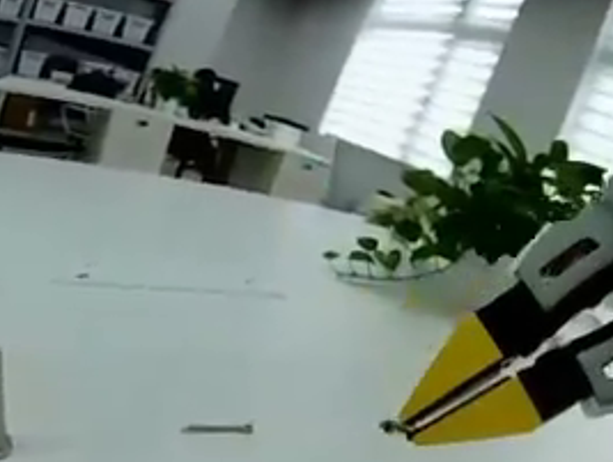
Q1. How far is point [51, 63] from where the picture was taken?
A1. Roughly 430.7 cm.

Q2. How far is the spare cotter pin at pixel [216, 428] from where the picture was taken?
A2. Roughly 32.3 cm.

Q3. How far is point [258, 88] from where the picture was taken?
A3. Roughly 550.0 cm.

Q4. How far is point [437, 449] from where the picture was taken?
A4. Roughly 37.8 cm.

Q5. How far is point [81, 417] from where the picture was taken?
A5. Roughly 28.3 cm.

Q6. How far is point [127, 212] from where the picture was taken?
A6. Roughly 74.7 cm.

